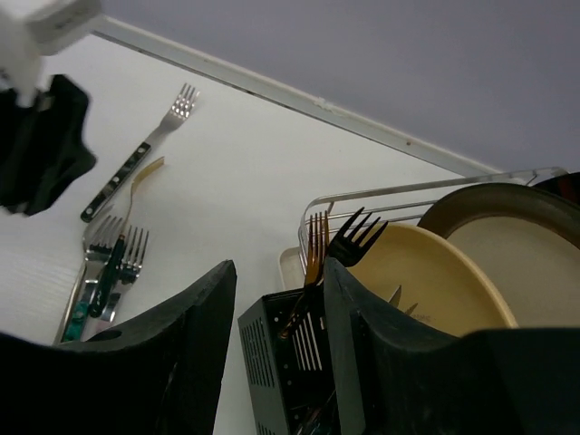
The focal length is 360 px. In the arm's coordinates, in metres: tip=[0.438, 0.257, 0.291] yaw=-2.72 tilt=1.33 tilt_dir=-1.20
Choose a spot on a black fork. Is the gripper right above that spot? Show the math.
Black fork: at (347, 249)
Spot straight below the gripper: (250, 324)
Error right in the picture ~ 0.058 m
Error up in the picture ~ 0.040 m
Picture right, in the arm's axes = (cos(yaw), sin(yaw)) = (cos(-2.72), sin(-2.72)) = (-0.912, -0.409)
Picture up, in the arm's axes = (-sin(yaw), cos(yaw)) = (0.409, -0.912)
Move = error right * picture right + error up * picture up = 0.058 * (-0.912, -0.409) + 0.040 * (0.409, -0.912) = (-0.037, -0.060) m
Goal = tip + move = (0.438, 0.257) + (-0.037, -0.060) = (0.401, 0.197) m
Length of the move = sqrt((-0.037)**2 + (-0.060)**2) = 0.070 m
Lined up (within 0.02 m)? 0.070 >= 0.02, so no
